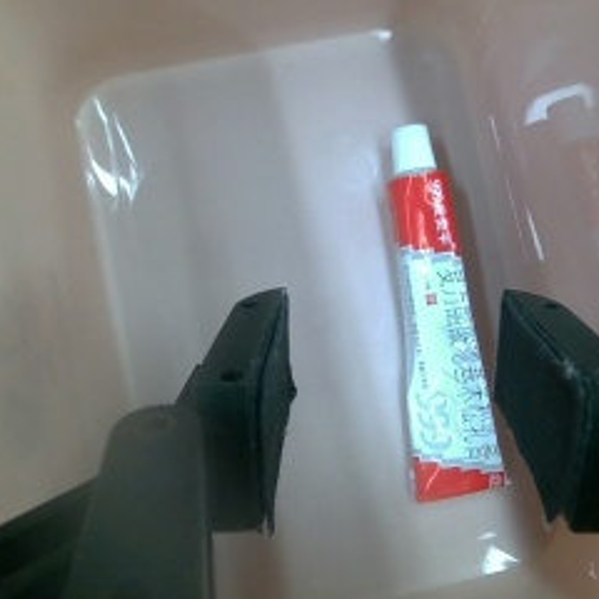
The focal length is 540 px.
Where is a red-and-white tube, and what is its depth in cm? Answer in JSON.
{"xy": [448, 328], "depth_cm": 18.2}
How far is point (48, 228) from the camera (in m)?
0.16
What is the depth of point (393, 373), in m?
0.20
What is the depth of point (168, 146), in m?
0.20
